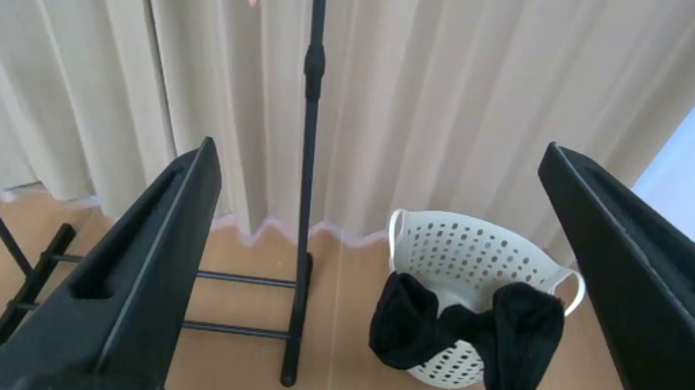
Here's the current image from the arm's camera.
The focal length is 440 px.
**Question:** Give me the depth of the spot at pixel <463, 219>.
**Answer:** 118.8 centimetres

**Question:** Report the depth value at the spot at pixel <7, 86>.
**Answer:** 113.5 centimetres

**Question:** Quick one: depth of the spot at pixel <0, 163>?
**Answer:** 139.0 centimetres

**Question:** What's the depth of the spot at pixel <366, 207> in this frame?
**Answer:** 134.7 centimetres

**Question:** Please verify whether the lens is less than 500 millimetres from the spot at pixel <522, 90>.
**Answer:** No

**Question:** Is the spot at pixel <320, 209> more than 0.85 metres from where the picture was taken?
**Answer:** Yes

